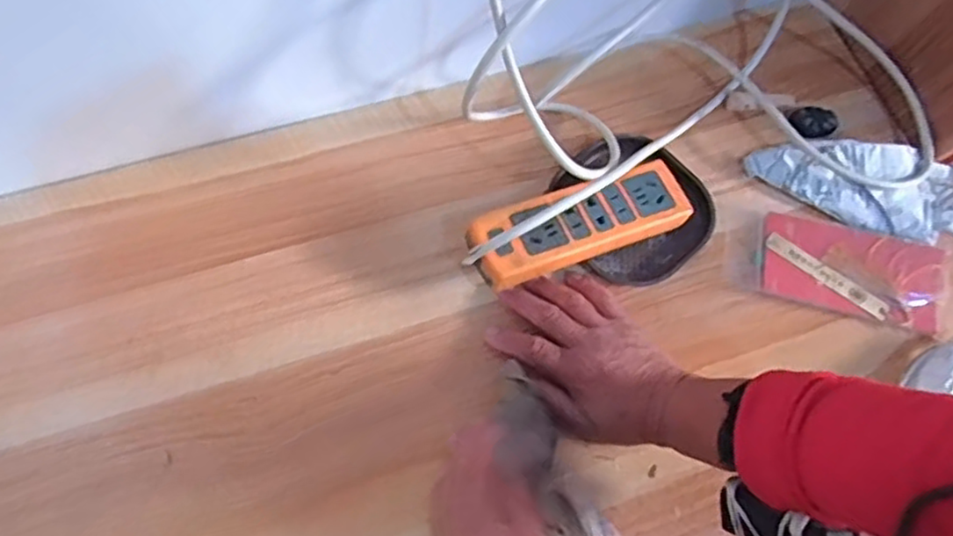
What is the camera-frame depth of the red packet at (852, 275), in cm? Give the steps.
Opposite edges: (760, 248), (945, 294)
True span across the view ≈ 15.5 cm
Apparent span = sqrt((945 - 760)^2 + (294 - 248)^2) = 191 px
Focal length ≈ 680 px
Depth = focal length * true span / apparent span = 680 * 15.5 / 191 = 55.2 cm
